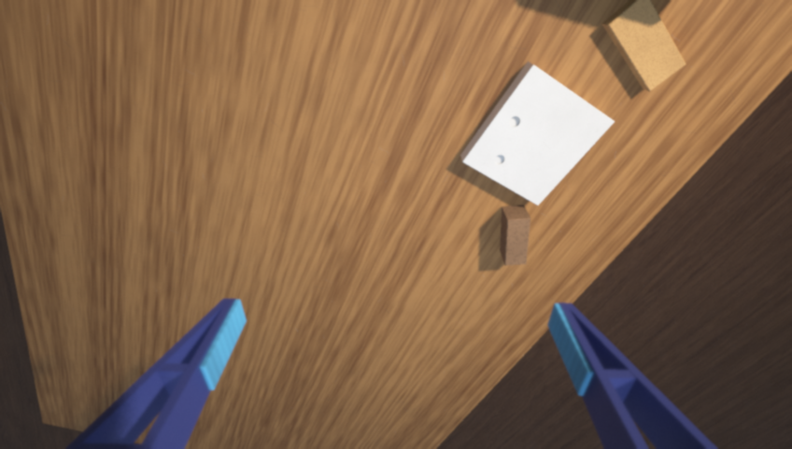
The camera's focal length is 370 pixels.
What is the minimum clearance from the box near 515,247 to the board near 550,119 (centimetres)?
1.3
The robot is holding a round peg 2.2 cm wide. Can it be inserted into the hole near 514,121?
no
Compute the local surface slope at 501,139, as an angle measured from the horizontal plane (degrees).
0
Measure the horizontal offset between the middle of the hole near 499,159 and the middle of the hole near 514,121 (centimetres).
4.3
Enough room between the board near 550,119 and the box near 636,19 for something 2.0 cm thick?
yes
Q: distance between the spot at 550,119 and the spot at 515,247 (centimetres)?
15.5
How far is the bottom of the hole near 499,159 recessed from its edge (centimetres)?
0.4
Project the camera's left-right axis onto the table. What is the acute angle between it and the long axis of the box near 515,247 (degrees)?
84
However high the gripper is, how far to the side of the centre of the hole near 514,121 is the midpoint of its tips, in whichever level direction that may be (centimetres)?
12.1
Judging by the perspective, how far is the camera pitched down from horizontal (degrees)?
57
